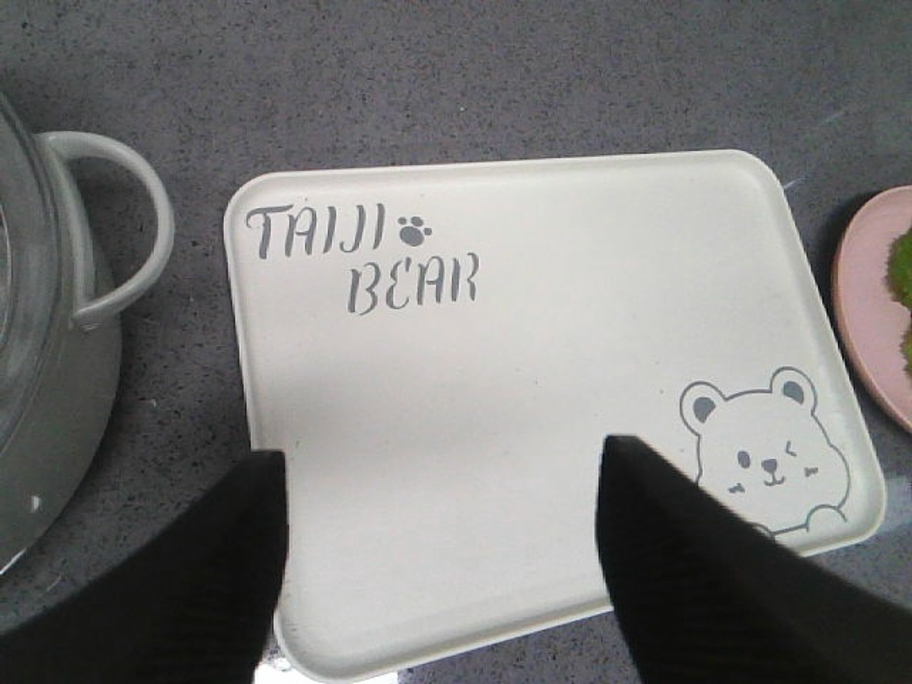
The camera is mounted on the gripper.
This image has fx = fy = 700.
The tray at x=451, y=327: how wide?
Close to 10.4 in.
